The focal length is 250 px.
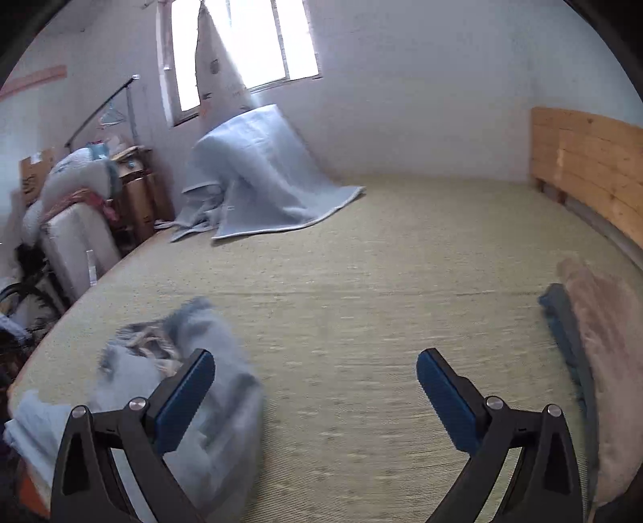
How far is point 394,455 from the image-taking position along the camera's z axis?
187mm

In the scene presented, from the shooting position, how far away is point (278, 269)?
0.55 metres

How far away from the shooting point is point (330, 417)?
0.788ft

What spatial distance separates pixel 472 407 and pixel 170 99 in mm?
1860

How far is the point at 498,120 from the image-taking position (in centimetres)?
86.0

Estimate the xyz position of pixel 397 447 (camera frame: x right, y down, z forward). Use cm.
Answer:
(8.0, 17.3, 19.3)

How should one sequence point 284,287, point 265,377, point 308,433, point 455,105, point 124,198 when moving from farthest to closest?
point 124,198, point 455,105, point 284,287, point 265,377, point 308,433

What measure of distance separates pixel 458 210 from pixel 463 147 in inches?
24.80

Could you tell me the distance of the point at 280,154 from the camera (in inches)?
35.59

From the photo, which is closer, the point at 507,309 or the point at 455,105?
the point at 507,309

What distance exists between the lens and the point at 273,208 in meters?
0.82

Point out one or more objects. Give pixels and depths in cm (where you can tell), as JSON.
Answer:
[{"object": "wooden headboard", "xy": [587, 165]}, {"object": "pale blue blanket", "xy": [257, 176], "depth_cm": 82.9}]

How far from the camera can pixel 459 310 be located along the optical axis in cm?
33.6

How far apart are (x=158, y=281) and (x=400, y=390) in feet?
2.25

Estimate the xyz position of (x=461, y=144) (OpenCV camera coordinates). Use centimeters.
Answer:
(75.0, -67.5, 99.3)

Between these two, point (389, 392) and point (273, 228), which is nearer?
point (389, 392)

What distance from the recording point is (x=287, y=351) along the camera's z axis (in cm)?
33.6

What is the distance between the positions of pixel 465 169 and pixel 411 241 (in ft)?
2.91
